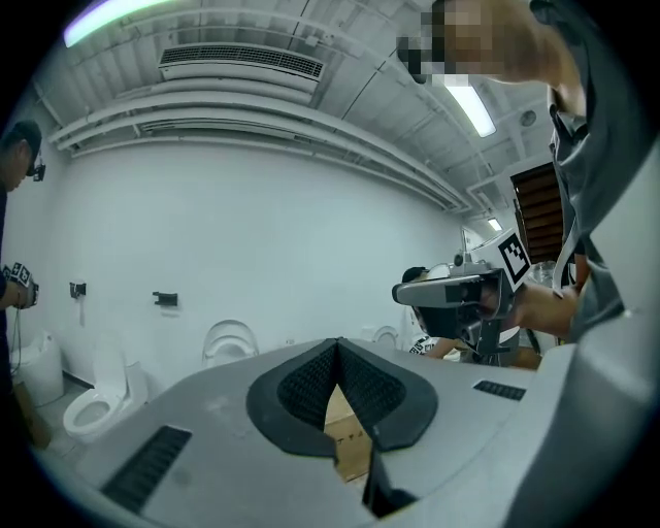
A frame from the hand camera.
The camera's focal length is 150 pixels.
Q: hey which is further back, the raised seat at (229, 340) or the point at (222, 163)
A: The point at (222, 163).
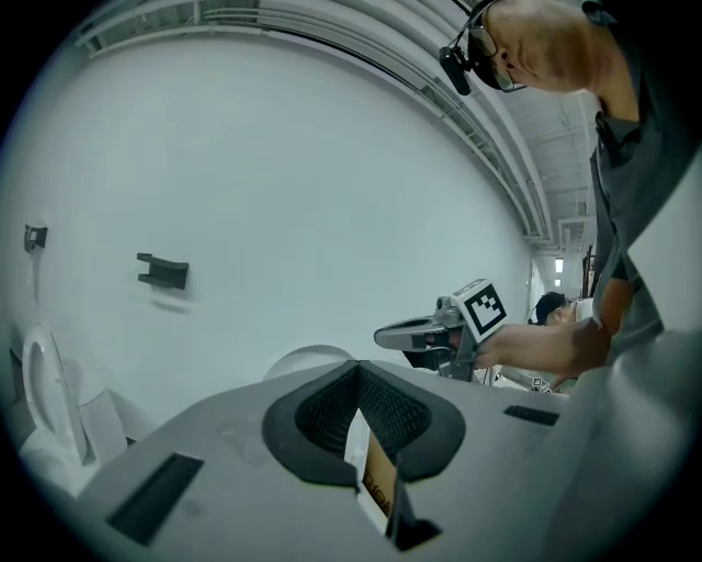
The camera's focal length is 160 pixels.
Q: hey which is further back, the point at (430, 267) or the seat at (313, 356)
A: The point at (430, 267).
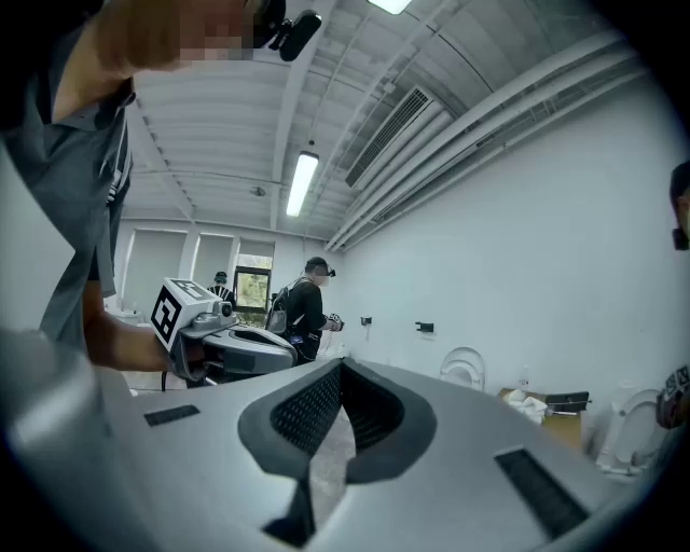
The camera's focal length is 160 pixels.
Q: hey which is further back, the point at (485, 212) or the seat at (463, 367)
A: The point at (485, 212).
